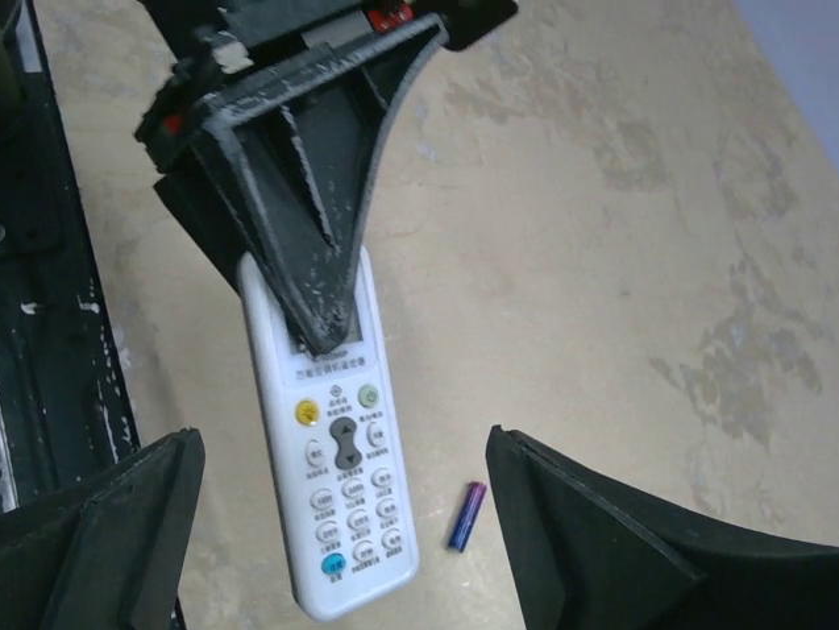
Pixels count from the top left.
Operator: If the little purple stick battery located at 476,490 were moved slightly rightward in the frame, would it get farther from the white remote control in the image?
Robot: Yes
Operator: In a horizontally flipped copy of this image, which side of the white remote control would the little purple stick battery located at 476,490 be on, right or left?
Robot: Left
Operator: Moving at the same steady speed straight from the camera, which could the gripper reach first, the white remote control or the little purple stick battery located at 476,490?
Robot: The white remote control
